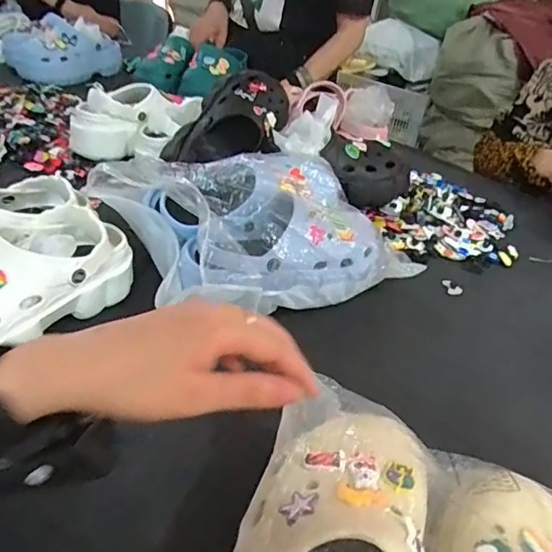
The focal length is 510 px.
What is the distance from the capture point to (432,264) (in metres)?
0.733

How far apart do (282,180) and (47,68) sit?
0.807m

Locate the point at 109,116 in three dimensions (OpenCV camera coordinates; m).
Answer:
(-0.267, -0.256, 0.819)

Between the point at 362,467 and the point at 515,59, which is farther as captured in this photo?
the point at 515,59

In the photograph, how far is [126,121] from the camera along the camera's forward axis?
0.839m

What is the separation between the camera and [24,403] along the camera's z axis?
25.1 centimetres

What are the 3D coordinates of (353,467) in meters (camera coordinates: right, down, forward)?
(0.053, 0.131, 0.349)

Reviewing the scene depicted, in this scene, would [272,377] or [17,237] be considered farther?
[17,237]

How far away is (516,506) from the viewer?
340 millimetres

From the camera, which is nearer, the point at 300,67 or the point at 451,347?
the point at 451,347

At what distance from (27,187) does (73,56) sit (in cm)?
70.4

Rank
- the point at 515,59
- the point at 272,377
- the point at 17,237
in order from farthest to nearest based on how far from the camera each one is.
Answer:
1. the point at 515,59
2. the point at 17,237
3. the point at 272,377

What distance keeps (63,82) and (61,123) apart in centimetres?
26.0

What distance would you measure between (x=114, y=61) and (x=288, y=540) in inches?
50.72

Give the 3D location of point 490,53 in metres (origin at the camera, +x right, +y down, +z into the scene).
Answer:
(0.949, -0.987, 2.264)

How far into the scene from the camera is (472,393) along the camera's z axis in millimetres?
545

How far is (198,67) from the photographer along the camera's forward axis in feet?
3.576

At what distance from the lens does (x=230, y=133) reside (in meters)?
0.751

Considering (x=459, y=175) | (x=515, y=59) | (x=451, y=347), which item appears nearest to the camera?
(x=451, y=347)

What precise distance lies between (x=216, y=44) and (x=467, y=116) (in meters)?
1.616

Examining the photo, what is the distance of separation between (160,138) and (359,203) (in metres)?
0.339

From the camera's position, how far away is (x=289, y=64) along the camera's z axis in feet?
3.989

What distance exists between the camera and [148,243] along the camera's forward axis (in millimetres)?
643
